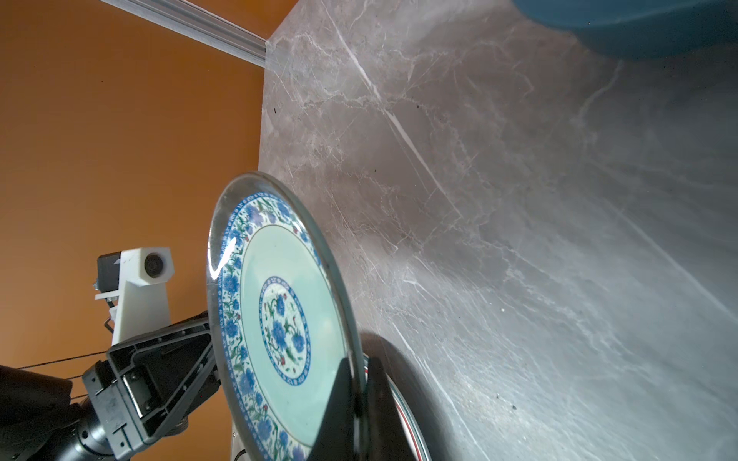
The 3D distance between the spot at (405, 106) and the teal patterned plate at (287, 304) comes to 196 millimeters.
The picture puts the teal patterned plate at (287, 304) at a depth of 133 millimeters.
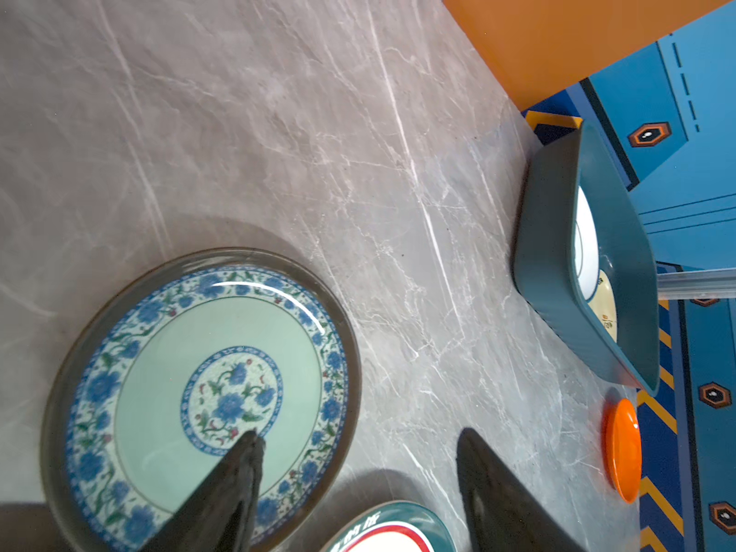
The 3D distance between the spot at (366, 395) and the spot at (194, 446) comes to 115 millimeters.
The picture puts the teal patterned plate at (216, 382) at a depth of 168 millimeters.
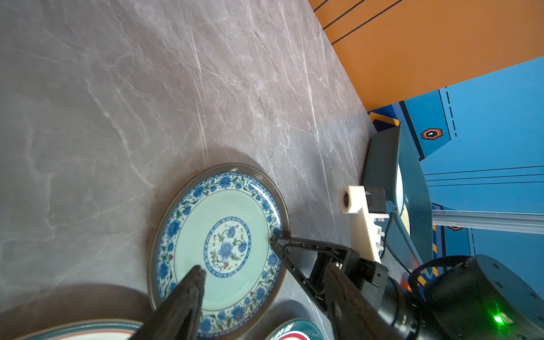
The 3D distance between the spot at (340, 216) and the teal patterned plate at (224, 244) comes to 244 millimeters.
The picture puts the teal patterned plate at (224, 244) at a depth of 191 millimeters.
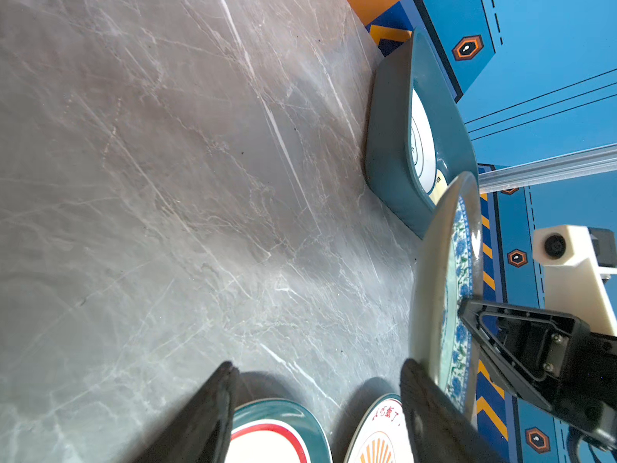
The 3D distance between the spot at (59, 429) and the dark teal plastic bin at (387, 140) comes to 336 millimeters.
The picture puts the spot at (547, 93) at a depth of 476 millimeters.
